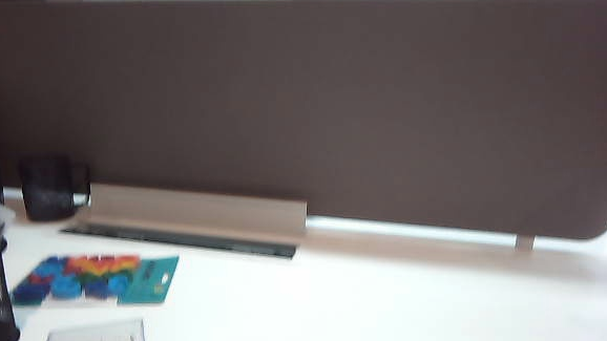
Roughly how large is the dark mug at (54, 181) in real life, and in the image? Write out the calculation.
Physical span ≈ 10.2 cm
Edge pixels: (51, 155), (59, 218)
Span in pixels = √((59 - 51)² + (218 - 155)²) = 64 px
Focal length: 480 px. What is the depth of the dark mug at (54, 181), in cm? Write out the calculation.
Distance from the camera = focal length · physical span / span in pixels = 480 · 10.2 / 64 = 76.5 cm
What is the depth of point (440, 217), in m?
0.708
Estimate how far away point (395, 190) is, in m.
0.710
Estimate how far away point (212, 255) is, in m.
0.657
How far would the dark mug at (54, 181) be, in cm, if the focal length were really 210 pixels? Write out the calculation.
Distance from the camera = focal length · physical span / span in pixels = 210 · 10.2 / 64 = 33.5 cm
